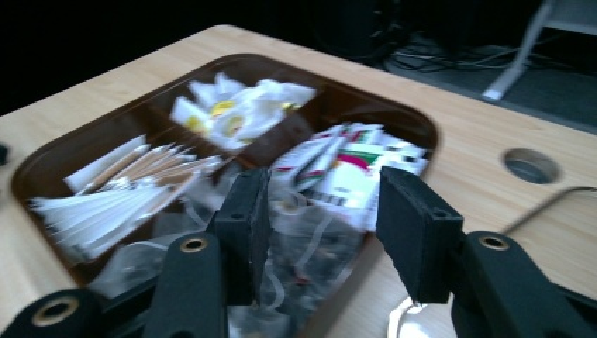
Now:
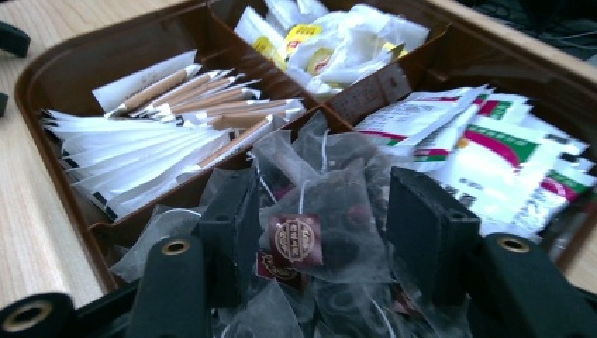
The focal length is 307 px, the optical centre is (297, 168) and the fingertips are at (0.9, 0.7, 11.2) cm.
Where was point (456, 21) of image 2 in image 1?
[330, 82]
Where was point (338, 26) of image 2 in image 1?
[245, 99]
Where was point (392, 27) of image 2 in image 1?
[289, 91]
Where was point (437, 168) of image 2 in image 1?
[314, 184]
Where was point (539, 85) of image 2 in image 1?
[391, 114]
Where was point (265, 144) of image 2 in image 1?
[195, 190]
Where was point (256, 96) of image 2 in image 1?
[190, 159]
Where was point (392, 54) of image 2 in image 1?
[284, 112]
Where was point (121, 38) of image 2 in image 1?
[86, 136]
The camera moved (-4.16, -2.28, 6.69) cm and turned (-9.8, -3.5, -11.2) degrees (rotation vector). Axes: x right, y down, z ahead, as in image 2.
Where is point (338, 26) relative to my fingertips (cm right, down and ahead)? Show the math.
Match in image 1: (245, 99)
Lens distortion: small
With the camera's turn undone = (245, 99) rotated by (9.8, 3.5, 11.2) degrees = (282, 34)
Disparity in x = 282 - 338 = -56 px
Pixels from centre = 282 - 297 = -15 px
Depth = (focal length × move right - pixels from centre × move ahead) / disparity = (307 × (-4.16) - (-15) × 6.69) / (-56) = (-1277.12 - (-100.35)) / (-56) = -1176.77 / (-56) = 21.0 cm
Right of the camera = (x - centre x) × depth / focal length = (338 - 297) × 21.0 / 307 = 2.8 cm
Down from the camera = (y - centre y) × depth / focal length = (26 - 168) × 21.0 / 307 = -9.7 cm
From the fingertips = (right, down, depth) - fingertips = (2.8, -9.7, 21.0) - (0.9, 0.7, 11.2) = (1.9, -10.4, 9.8) cm
Would the fingertips close on that exact spot? no
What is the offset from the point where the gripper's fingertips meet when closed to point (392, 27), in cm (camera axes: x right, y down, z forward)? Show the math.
Match in image 1: (289, 91)
Lens distortion: small
With the camera's turn undone = (289, 91) rotated by (9.8, 3.5, 11.2) degrees = (329, 34)
Disparity in x = 329 - 392 = -63 px
Pixels from centre = 329 - 297 = 32 px
Depth = (focal length × move right - pixels from centre × move ahead) / disparity = (307 × (-4.16) - 32 × 6.69) / (-63) = (-1277.12 - 214.08) / (-63) = -1491.2 / (-63) = 23.7 cm
Right of the camera = (x - centre x) × depth / focal length = (392 - 297) × 23.7 / 307 = 7.3 cm
Down from the camera = (y - centre y) × depth / focal length = (27 - 168) × 23.7 / 307 = -10.9 cm
From the fingertips = (right, down, depth) - fingertips = (7.3, -10.9, 23.7) - (0.9, 0.7, 11.2) = (6.4, -11.6, 12.5) cm
Would the fingertips close on that exact spot? no
